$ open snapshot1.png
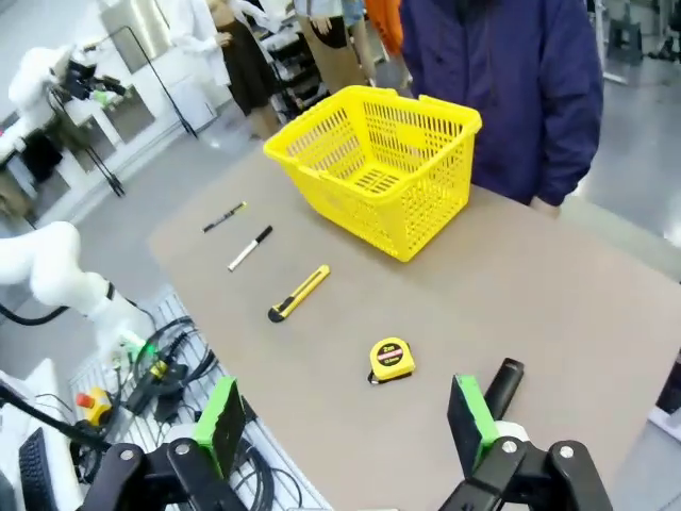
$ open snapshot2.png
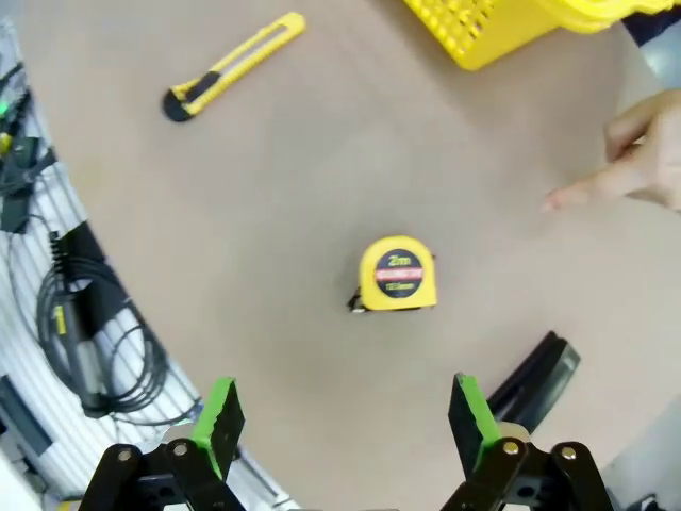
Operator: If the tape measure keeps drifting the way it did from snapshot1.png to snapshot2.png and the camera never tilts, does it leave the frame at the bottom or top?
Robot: top
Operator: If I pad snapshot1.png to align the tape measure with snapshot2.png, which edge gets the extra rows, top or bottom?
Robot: bottom
